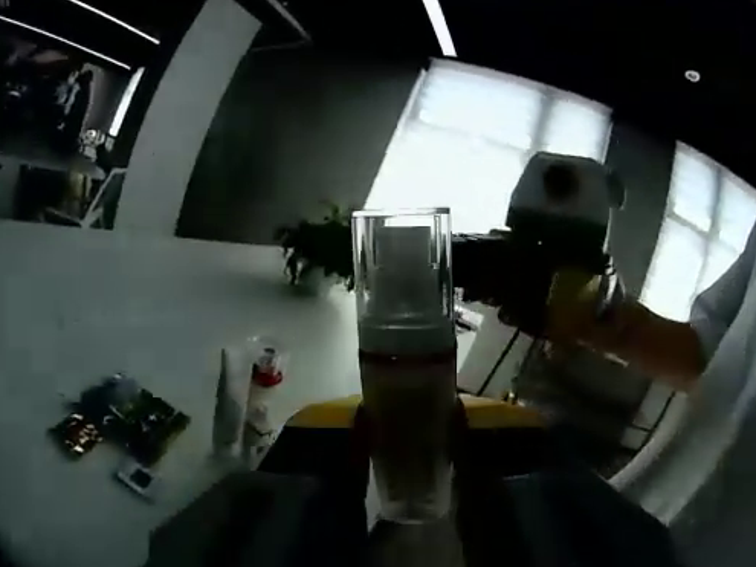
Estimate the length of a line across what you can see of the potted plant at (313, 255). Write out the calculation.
Real size ≈ 25.5 cm
Edge pixels: (312, 221), (316, 291)
Size in pixels = √((316 - 312)² + (291 - 221)²) = 70 px
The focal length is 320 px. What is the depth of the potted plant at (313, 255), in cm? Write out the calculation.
Depth = focal length × real size / size in pixels = 320 × 25.5 / 70 = 116.6 cm
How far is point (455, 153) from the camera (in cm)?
261.9
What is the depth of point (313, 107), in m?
2.920
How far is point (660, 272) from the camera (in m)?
2.019
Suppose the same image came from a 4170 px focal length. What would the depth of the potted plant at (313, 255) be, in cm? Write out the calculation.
Depth = focal length × real size / size in pixels = 4170 × 25.5 / 70 = 1519.1 cm
